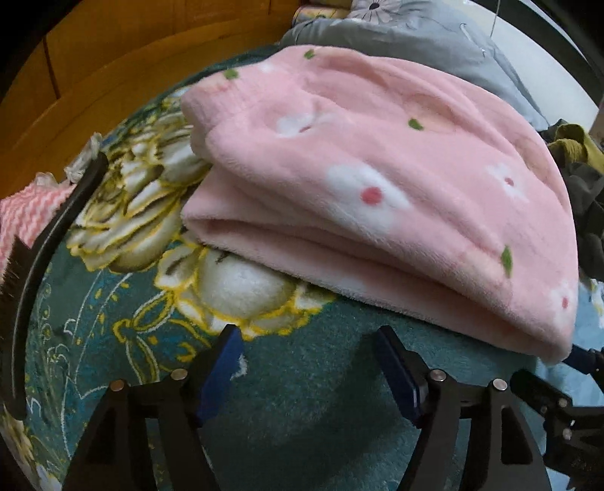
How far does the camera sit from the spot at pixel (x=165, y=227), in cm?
15.2 centimetres
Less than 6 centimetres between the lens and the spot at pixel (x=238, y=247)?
Nope
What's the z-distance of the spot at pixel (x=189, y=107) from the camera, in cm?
9.7 centimetres
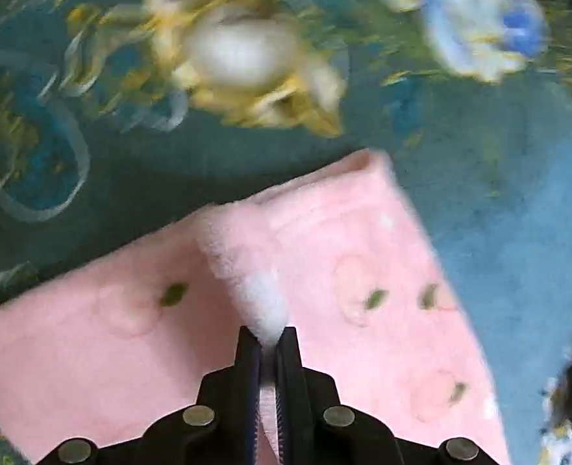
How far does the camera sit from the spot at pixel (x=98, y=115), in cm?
18.1 centimetres
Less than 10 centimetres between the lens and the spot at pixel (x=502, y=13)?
Nope
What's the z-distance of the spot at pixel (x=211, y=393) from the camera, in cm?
8.2 centimetres
